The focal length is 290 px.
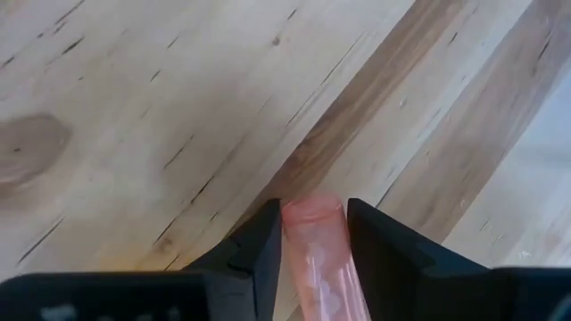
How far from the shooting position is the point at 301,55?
99mm

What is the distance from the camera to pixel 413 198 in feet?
0.406

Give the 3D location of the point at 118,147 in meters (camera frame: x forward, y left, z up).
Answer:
(0.086, 0.052, 0.004)

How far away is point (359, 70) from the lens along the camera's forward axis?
0.350 feet

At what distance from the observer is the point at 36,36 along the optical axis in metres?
0.076

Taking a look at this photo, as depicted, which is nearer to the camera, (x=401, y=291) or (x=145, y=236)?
(x=401, y=291)

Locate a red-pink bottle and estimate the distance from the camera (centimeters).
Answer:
[314, 245], 9.8 centimeters

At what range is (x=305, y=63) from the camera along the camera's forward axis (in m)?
0.100

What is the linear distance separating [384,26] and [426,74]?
0.088ft

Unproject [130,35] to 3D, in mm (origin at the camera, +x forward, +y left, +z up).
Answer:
(83, 47, 36)

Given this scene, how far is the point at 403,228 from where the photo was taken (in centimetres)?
7.9

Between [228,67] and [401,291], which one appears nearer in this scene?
[401,291]

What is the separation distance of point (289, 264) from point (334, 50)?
0.079m

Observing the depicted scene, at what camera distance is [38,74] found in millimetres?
78

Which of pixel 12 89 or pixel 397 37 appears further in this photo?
pixel 397 37

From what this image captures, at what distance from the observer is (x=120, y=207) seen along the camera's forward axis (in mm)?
89

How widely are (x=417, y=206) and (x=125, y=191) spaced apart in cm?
11.2

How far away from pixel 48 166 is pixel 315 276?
8.8 cm
